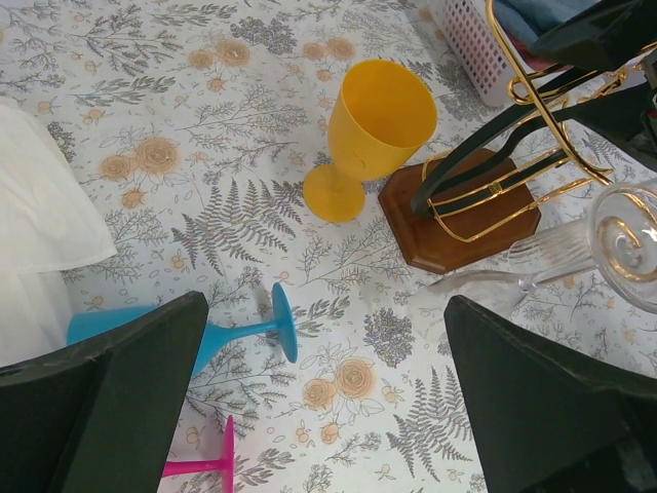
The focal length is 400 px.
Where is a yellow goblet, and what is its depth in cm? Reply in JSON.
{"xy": [384, 117], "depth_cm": 36.8}
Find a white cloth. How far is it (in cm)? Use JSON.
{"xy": [53, 231], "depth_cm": 35.7}
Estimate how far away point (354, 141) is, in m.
0.315
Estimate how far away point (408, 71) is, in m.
0.330
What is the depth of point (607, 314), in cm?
51.8
